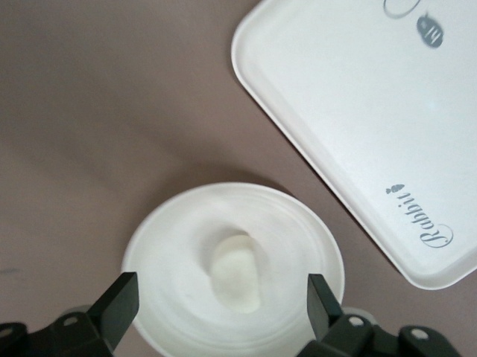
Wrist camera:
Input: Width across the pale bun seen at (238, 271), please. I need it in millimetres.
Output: 38mm
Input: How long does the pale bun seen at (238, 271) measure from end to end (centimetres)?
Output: 6.3cm
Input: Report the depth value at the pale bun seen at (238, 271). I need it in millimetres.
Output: 226mm
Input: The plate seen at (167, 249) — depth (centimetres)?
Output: 25.8cm
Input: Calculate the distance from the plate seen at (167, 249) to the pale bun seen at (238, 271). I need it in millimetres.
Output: 73mm
